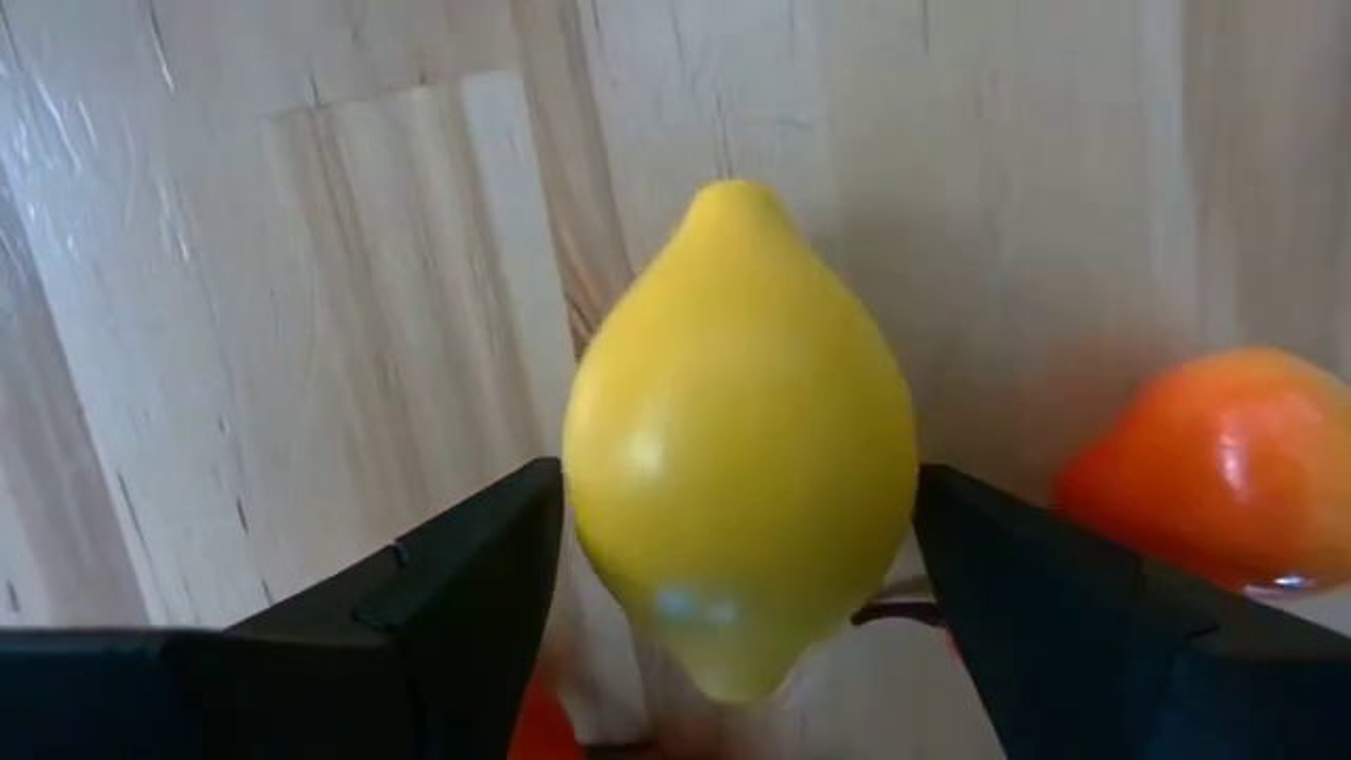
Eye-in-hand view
Is the yellow lemon small enough across to fit a 8 centimetres opening?
yes
The small orange fruit is how far from the camera?
approximately 8.4 centimetres
I need the actual distance from the small orange fruit near (1225, 465) to the yellow lemon near (739, 442), not the on-screen one.
approximately 6.2 centimetres
